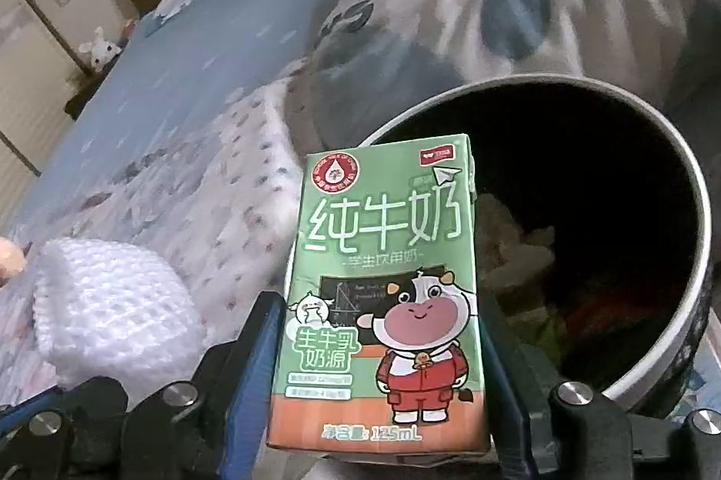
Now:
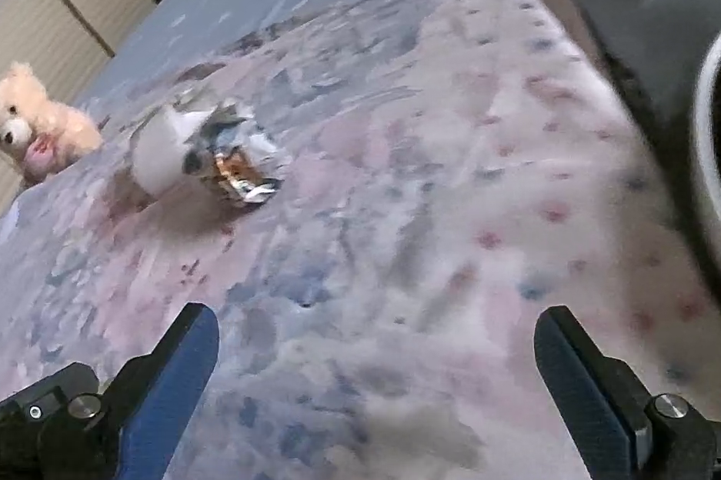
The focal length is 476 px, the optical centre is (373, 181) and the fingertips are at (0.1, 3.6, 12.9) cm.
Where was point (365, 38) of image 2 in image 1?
[176, 180]
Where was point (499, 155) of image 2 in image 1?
[217, 266]
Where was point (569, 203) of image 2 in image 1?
[236, 296]
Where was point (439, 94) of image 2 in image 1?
[201, 224]
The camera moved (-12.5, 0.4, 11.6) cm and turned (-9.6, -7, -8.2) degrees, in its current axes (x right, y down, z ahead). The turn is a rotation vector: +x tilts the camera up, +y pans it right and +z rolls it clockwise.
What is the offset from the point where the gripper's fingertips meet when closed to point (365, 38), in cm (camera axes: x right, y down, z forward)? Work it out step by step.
Same point in image 1: (176, 180)
Lens distortion: too large to triangulate
Depth by eye ≈ 33.0 cm
Right of the camera ≈ -0.6 cm
Down from the camera ≈ -10.2 cm
Offset = (right, down, depth) − fingertips = (-0.6, -10.2, 33.0) − (0.1, 3.6, 12.9) = (-0.7, -13.8, 20.1) cm
If I closed now, would that point be between the fingertips? no
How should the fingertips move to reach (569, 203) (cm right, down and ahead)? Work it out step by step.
Same point in image 1: (236, 296)
Lens distortion: too large to triangulate
Depth by eye ≈ 16.8 cm
Right of the camera ≈ 7.3 cm
Down from the camera ≈ 0.8 cm
Offset = (right, down, depth) − fingertips = (7.3, 0.8, 16.8) − (0.1, 3.6, 12.9) = (7.2, -2.8, 3.9) cm
If I closed now, would that point be between the fingertips? no
